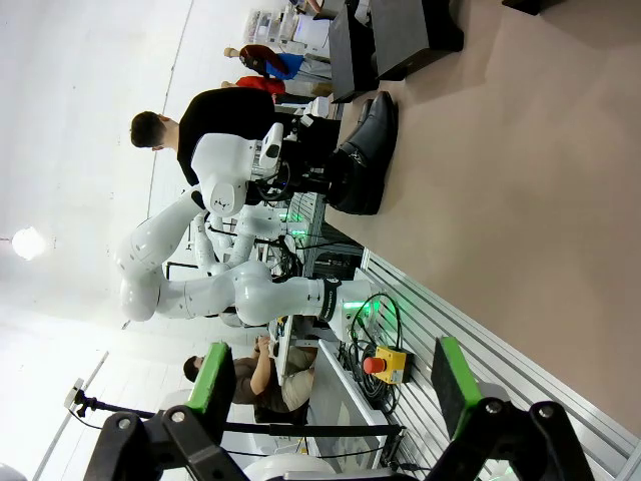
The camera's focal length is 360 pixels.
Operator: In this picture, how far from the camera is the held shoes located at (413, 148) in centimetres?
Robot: I can't spot any held shoes.
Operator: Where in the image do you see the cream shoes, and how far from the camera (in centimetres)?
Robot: I can't tell, because I don't see any cream shoes.
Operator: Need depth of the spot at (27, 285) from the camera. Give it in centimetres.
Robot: The spot at (27, 285) is at a depth of 377.5 centimeters.
